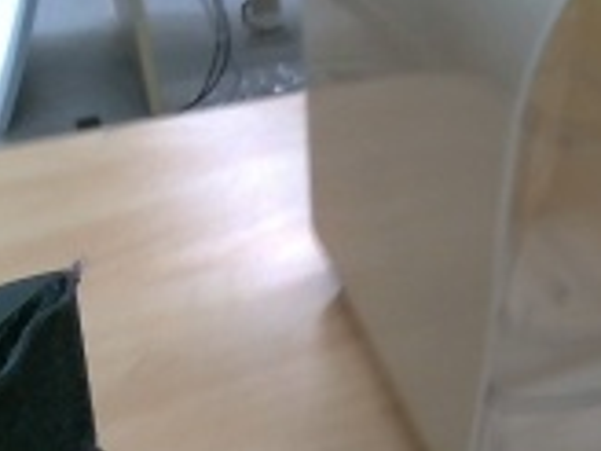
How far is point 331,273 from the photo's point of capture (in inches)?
14.46

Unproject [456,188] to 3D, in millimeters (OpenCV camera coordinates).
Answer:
(40, -9, 201)

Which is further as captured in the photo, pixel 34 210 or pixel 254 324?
pixel 34 210

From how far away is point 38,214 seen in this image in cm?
41.4

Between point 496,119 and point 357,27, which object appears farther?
point 357,27

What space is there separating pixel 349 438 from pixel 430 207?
113mm

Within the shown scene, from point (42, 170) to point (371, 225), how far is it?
0.234 metres

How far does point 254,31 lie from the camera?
1.873 metres

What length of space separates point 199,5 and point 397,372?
5.867 ft

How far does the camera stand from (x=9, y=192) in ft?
1.403

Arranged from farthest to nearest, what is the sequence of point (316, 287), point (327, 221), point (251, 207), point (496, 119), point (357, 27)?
point (251, 207), point (316, 287), point (327, 221), point (357, 27), point (496, 119)

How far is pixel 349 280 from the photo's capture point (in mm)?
312

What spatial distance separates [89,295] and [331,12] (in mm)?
176

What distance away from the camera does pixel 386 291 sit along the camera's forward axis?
0.274m

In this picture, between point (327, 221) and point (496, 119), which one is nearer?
point (496, 119)

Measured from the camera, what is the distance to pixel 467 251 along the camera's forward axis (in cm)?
20.3

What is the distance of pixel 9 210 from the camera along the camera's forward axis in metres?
0.416

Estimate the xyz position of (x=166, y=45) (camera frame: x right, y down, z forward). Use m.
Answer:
(-0.283, -0.387, 1.815)

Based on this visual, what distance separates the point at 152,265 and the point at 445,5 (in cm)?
22.7

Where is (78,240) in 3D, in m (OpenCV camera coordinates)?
(-0.104, 0.008, 0.395)

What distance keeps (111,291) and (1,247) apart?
0.066 meters

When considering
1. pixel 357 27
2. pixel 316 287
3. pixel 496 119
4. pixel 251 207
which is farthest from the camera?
pixel 251 207

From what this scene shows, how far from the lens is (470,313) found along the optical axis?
0.211m
